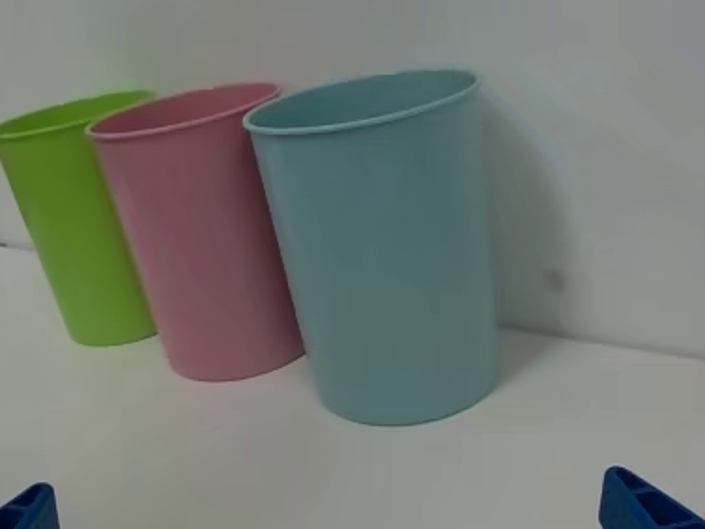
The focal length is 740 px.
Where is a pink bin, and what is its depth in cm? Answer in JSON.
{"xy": [187, 191], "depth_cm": 55.7}
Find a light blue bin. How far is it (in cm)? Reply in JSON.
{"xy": [380, 219], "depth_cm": 45.7}
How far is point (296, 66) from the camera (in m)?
0.642
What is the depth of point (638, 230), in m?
0.528
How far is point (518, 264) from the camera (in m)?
0.598
